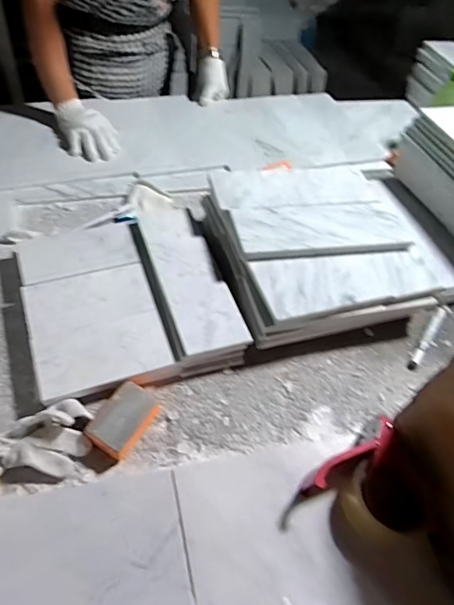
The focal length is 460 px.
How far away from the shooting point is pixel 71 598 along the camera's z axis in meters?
0.501

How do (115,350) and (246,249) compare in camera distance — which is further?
(246,249)

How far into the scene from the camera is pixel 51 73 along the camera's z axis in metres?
0.956

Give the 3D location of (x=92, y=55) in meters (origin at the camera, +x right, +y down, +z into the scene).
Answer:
(-0.325, -0.595, 1.052)

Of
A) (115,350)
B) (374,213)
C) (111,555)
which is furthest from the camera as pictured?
(374,213)

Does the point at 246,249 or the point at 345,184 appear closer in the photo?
the point at 246,249

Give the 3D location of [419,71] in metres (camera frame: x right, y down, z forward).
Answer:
(0.528, -0.641, 1.275)

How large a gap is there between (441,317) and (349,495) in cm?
38.2

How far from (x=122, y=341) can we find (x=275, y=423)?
252mm

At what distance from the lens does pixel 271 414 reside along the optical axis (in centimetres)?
67.9

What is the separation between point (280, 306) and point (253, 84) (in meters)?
1.726

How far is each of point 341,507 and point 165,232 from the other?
499 mm

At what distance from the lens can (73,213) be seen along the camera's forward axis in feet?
2.886

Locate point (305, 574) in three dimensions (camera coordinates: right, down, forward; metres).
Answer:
(0.090, 0.316, 0.554)

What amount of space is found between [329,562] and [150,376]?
0.320 metres

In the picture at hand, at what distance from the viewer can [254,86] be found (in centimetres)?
208.7

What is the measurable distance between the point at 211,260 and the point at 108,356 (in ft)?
0.796

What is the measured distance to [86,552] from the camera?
0.530m

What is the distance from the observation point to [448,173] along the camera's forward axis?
86.1 cm

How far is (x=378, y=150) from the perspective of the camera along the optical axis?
1.115 metres

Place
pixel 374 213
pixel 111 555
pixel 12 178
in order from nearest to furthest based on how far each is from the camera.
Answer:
pixel 111 555 → pixel 374 213 → pixel 12 178

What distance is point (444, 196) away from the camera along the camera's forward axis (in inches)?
34.61

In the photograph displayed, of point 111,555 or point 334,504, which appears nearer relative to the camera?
point 111,555
